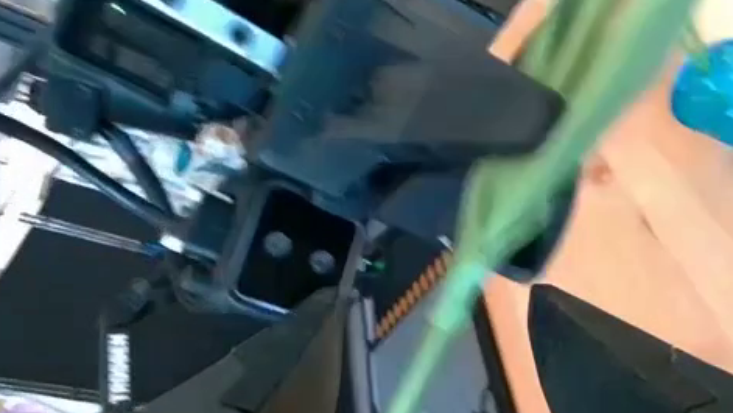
Operator: Checking: how far is point column 330, row 268 from my camera right now? Tell me briefly.
Robot: About 184 millimetres from the camera.
Operator: If I drew a straight line from point column 330, row 268 to point column 288, row 218, how long would it be? Tell me briefly.
Robot: Somewhere around 24 millimetres.
Operator: Using depth, how far is point column 671, row 195 from point column 687, row 170? Tell me briefly.
Robot: Close to 25 millimetres.
Operator: Report the depth difference of point column 687, row 170 with respect to point column 288, row 218. Answer in a sentence.
Robot: That's about 258 millimetres.
Operator: Which one is closer up, point column 613, row 262 or point column 282, row 237? Answer in a sentence.
Robot: Pretty sure it's point column 282, row 237.
